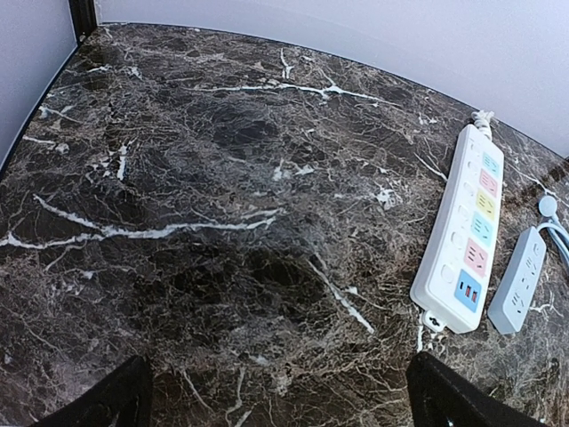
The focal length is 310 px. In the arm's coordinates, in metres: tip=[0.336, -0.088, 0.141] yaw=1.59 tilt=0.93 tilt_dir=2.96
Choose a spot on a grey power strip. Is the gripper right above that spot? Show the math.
Grey power strip: pixel (510, 302)
Where the gripper would land: (237, 369)
Gap right in the picture ~ 0.290 m
Gap up in the picture ~ 0.038 m
Picture right, in the arm's axes = (cos(yaw), sin(yaw)) = (cos(1.59), sin(1.59)) = (-0.019, 1.000)
Picture up, in the arm's axes = (-sin(yaw), cos(yaw)) = (-1.000, -0.019)
Move = gap right * picture right + gap up * picture up = 0.290 * (-0.019, 1.000) + 0.038 * (-1.000, -0.019) = (-0.044, 0.289) m
Goal = tip + move = (0.336, -0.088) + (-0.044, 0.289) = (0.292, 0.201) m
Length of the move = sqrt((-0.044)**2 + 0.289**2) = 0.292 m
Lined up (within 0.02 m)? 0.292 >= 0.02, so no
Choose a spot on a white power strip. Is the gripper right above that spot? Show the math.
White power strip: pixel (449, 288)
Where the gripper would land: (237, 369)
Gap right in the picture ~ 0.186 m
Gap up in the picture ~ 0.058 m
Picture right, in the arm's axes = (cos(yaw), sin(yaw)) = (cos(1.59), sin(1.59)) = (-0.019, 1.000)
Picture up, in the arm's axes = (-sin(yaw), cos(yaw)) = (-1.000, -0.019)
Move = gap right * picture right + gap up * picture up = 0.186 * (-0.019, 1.000) + 0.058 * (-1.000, -0.019) = (-0.062, 0.185) m
Goal = tip + move = (0.336, -0.088) + (-0.062, 0.185) = (0.274, 0.097) m
Length of the move = sqrt((-0.062)**2 + 0.185**2) = 0.195 m
Lined up (within 0.02 m)? 0.195 >= 0.02, so no
